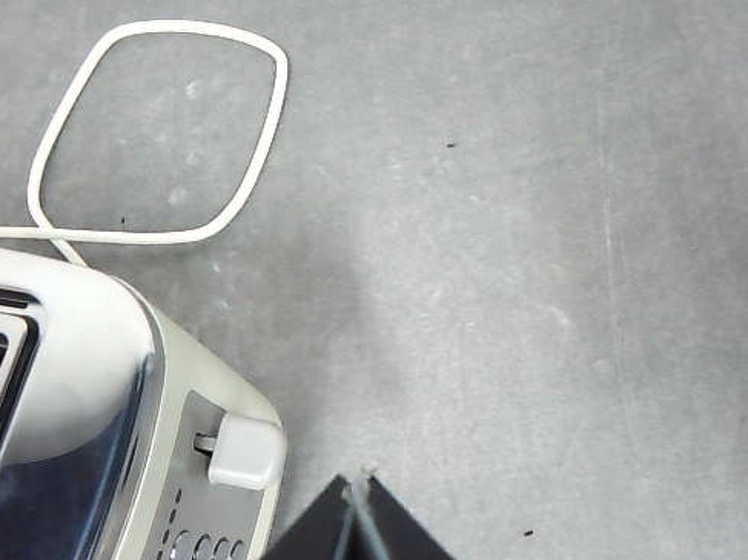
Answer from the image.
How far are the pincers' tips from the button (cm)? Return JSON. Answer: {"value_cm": 21.6}
